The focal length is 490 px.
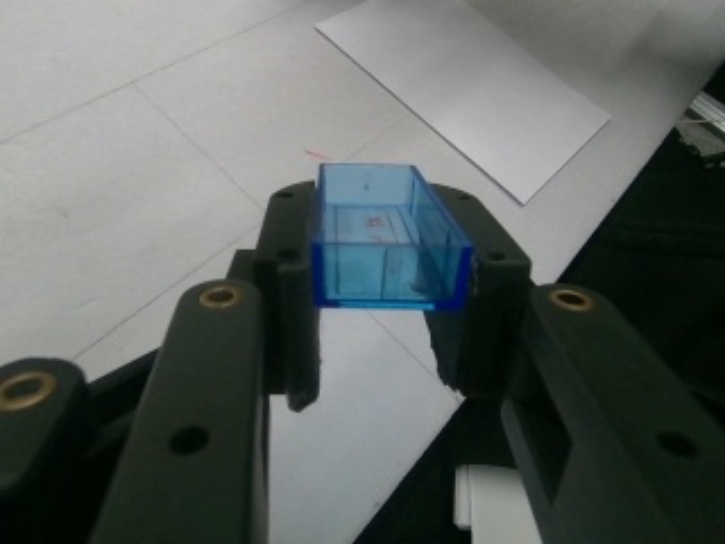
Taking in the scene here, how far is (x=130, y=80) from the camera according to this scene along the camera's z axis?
0.716 feet

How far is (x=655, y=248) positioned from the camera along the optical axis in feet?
0.867

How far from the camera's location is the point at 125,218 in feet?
0.616

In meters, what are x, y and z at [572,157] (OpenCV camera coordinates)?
(0.114, -0.063, 0.275)

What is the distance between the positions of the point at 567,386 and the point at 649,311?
0.217 m

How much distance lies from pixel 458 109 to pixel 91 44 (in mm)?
185

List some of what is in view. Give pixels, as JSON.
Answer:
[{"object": "clear blue rectangular cap", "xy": [388, 239]}]

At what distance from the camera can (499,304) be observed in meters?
0.089

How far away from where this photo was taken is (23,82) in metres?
0.203

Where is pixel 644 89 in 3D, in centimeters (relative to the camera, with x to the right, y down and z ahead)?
(18.1, -11.7, 32.5)

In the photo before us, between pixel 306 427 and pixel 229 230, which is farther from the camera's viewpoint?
pixel 229 230

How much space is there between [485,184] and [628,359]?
18.9 centimetres

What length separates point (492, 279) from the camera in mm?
87

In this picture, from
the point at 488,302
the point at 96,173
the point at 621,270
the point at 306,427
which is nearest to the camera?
the point at 488,302

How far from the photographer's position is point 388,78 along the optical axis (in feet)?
0.865

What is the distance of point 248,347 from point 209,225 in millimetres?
140

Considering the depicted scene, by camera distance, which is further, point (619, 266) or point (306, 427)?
point (619, 266)

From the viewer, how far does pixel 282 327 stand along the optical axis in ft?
0.279
